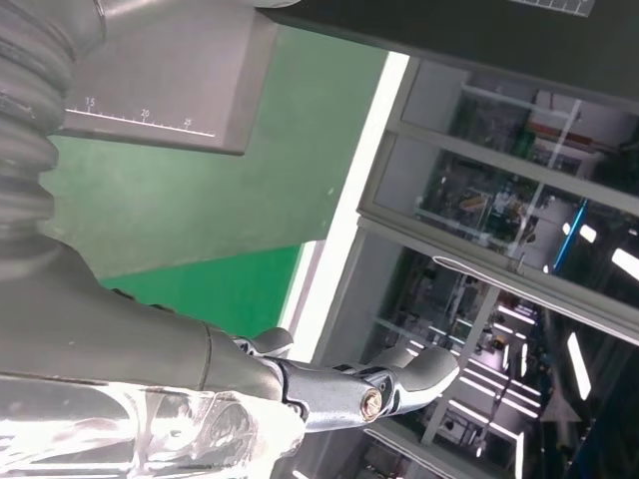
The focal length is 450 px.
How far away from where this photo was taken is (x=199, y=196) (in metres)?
0.56

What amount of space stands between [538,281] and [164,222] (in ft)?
8.71

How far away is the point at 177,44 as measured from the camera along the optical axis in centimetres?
40.9

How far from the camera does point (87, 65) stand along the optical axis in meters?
0.35

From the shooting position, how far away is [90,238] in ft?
1.47

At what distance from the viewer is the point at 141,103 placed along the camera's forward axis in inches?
15.77

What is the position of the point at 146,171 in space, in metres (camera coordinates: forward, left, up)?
(0.479, 0.183, 0.073)

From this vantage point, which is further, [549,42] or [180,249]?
[180,249]

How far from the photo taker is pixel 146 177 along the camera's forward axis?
48.2cm

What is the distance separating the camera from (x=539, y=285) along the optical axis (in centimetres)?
264.7

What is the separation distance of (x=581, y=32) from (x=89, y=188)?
45.1cm

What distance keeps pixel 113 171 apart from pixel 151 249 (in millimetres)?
115

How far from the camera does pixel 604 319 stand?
2453mm

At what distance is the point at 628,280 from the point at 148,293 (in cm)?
293.0

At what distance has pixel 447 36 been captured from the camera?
0.40 m

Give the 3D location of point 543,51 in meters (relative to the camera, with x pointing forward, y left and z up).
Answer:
(0.359, -0.188, 0.158)

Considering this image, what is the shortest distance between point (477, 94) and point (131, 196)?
3067 millimetres

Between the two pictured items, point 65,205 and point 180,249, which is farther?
point 180,249

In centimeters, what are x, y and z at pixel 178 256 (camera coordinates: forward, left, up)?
(57.2, 17.8, -2.2)

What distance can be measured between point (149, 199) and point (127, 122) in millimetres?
116
